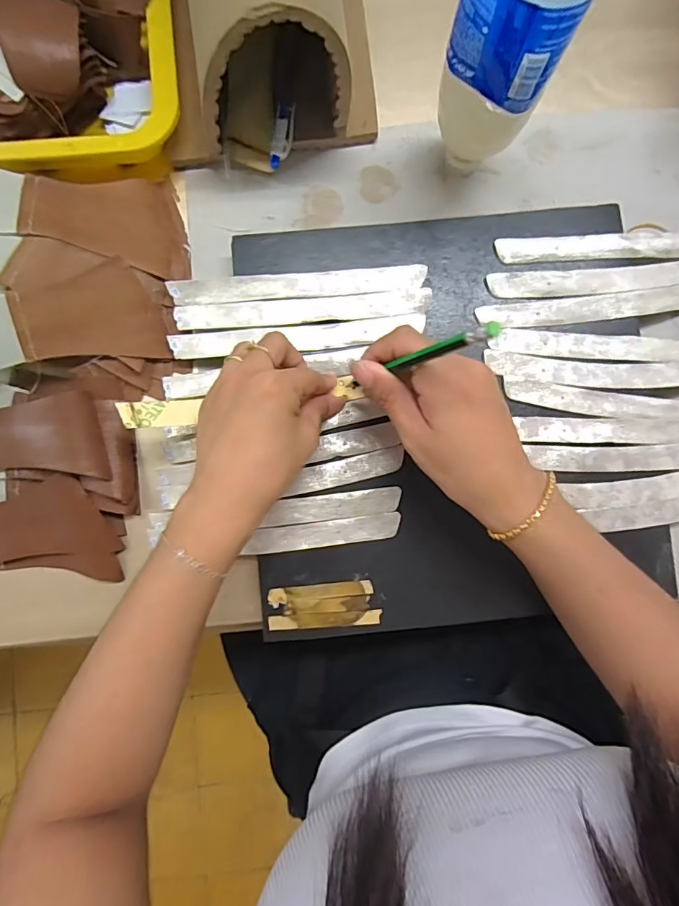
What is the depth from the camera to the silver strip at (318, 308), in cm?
35.9
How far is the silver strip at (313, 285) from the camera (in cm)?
35.7
